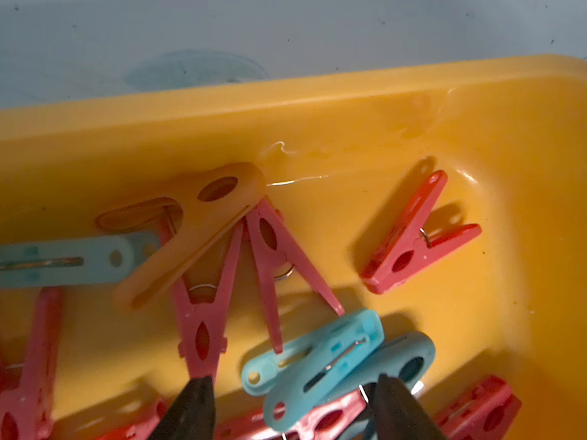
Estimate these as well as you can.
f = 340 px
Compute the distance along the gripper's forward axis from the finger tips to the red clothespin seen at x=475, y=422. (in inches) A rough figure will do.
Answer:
That'd be 1 in.
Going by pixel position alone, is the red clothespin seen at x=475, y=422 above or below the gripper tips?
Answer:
The red clothespin seen at x=475, y=422 appears below the gripper tips in the camera image.
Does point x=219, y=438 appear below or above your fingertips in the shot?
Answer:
Point x=219, y=438 appears below the fingertips in the shot.
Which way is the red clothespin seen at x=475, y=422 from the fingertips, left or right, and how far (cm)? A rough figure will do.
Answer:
Roughly 8 cm to the right.
